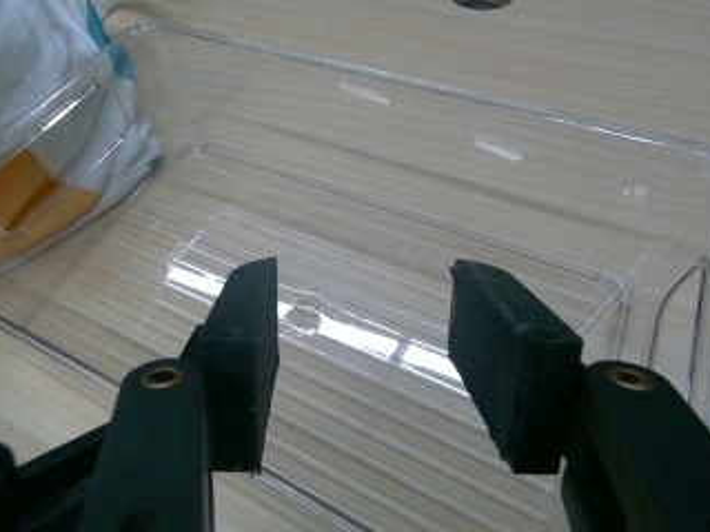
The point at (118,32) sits 37.6 cm from the camera.
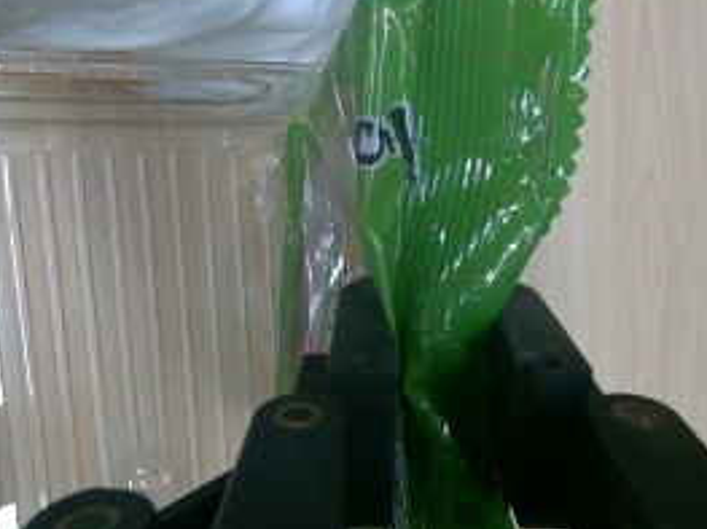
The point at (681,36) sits 26.0 cm from the camera.
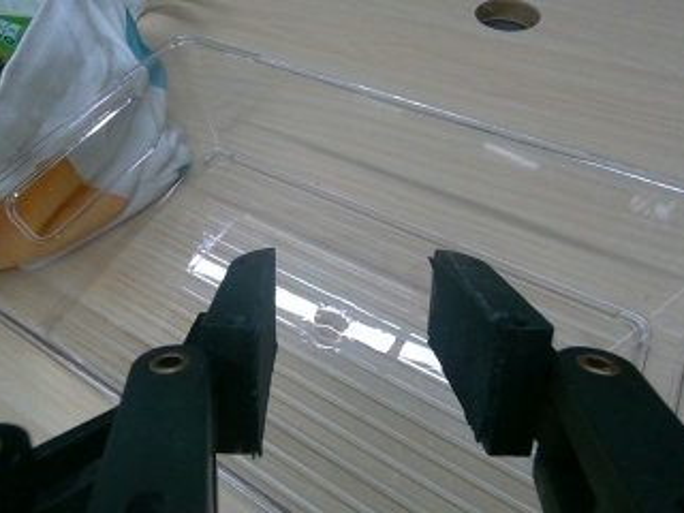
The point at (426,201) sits 26.7 cm from the camera.
